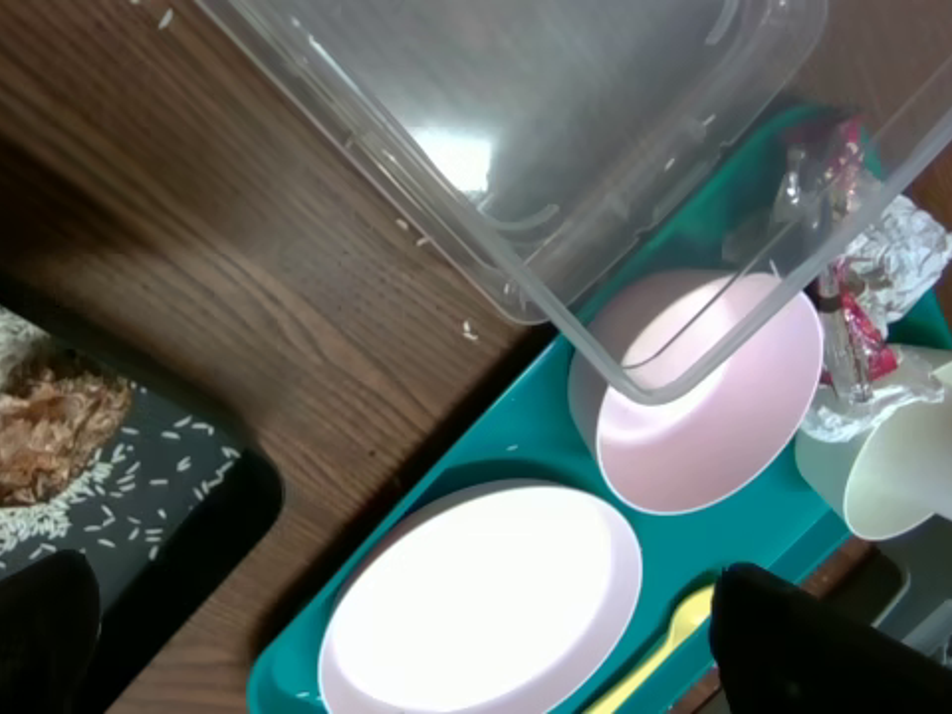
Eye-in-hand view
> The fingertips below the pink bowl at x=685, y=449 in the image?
yes
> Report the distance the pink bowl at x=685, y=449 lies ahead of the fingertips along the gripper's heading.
20.7 cm
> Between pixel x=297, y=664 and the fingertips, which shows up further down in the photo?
pixel x=297, y=664
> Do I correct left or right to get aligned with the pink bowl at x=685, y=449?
right
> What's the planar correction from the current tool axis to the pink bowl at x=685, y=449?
14.4 cm to the right, then 11.5 cm down
